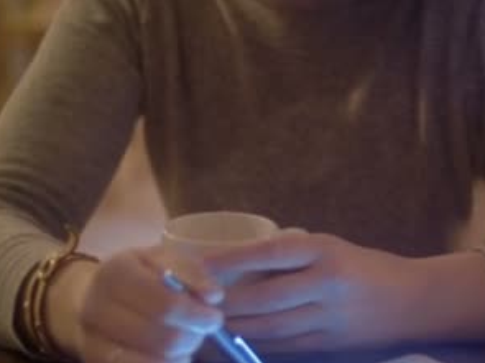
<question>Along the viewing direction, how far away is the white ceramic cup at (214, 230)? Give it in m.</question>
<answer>1.15</answer>
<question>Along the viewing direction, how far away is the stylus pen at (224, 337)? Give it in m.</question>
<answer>1.09</answer>
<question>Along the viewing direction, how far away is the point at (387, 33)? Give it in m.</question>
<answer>1.54</answer>
